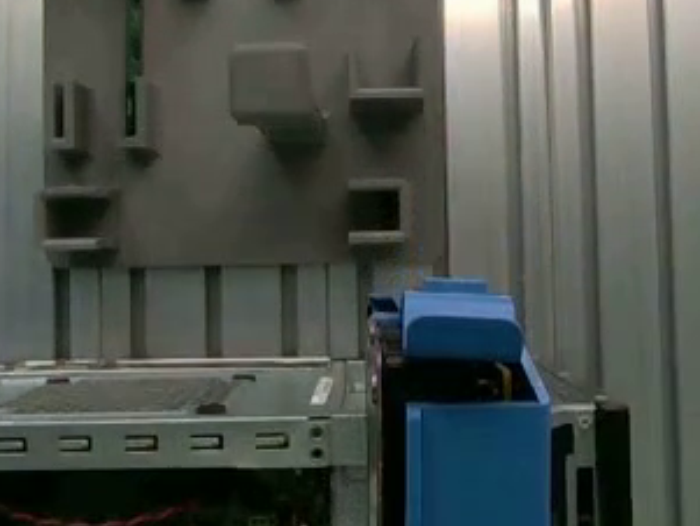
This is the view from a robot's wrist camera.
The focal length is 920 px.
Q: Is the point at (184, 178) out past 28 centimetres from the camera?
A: yes
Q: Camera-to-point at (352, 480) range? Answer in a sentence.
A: I'd say 32.6 centimetres.
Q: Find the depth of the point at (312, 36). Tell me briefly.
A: Roughly 47.5 centimetres.
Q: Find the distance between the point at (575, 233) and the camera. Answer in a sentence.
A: I'd estimate 48.2 centimetres.
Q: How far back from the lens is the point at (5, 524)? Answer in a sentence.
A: Its depth is about 46.4 centimetres.
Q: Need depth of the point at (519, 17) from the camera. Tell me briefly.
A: Depth: 48.2 centimetres.
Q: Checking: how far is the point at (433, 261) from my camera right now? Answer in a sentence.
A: It's 48.1 centimetres away.
